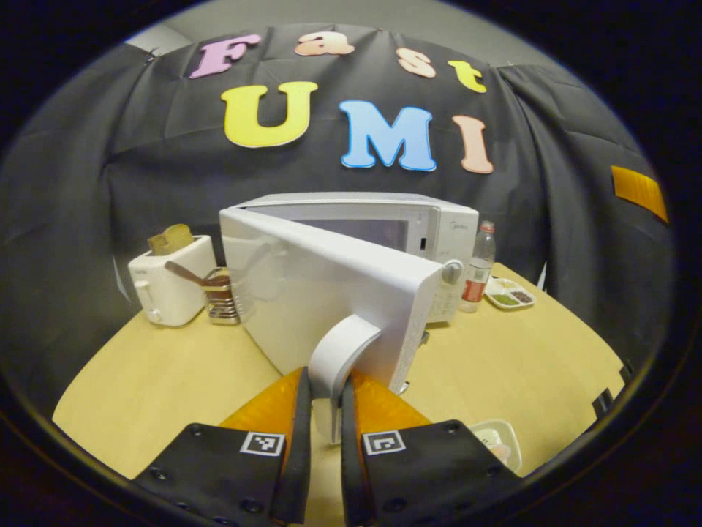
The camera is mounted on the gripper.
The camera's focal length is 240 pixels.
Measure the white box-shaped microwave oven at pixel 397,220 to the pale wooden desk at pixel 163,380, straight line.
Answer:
53 cm
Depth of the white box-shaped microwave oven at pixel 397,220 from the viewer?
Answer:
38 cm
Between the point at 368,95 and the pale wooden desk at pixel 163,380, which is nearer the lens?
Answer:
The pale wooden desk at pixel 163,380
